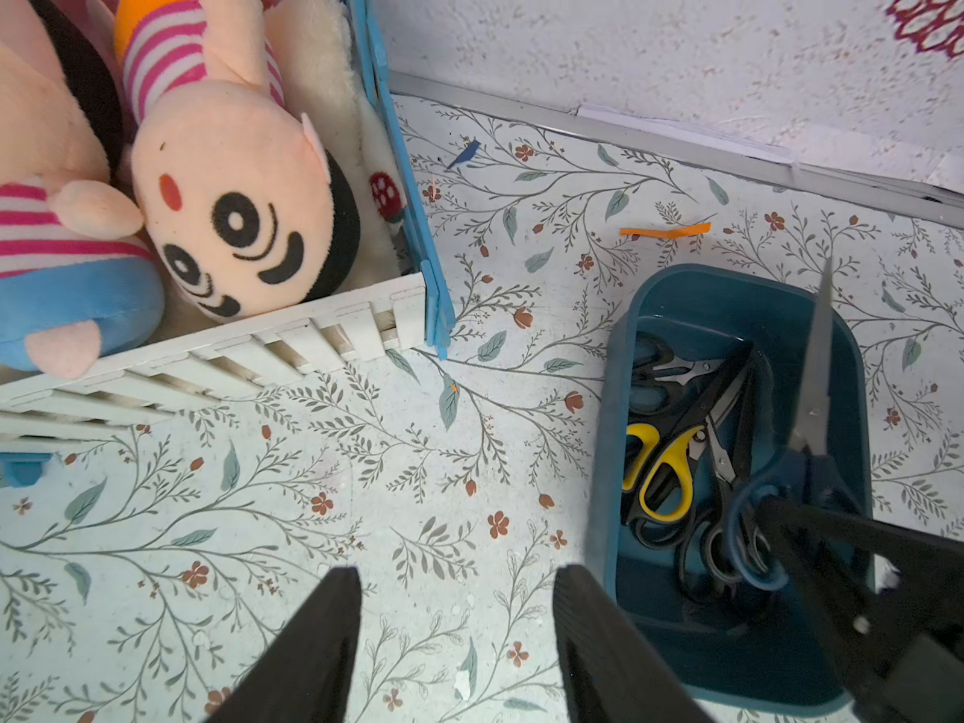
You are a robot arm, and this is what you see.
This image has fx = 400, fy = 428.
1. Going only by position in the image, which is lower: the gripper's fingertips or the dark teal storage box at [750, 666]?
the dark teal storage box at [750, 666]
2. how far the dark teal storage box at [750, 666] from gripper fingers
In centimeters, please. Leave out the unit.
28.0
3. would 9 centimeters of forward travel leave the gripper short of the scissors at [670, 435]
yep
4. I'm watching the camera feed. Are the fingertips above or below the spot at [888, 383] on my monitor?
below
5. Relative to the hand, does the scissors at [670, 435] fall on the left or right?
right
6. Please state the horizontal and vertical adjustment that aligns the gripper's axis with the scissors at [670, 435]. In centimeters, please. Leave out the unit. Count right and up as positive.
[15.2, -10.0]
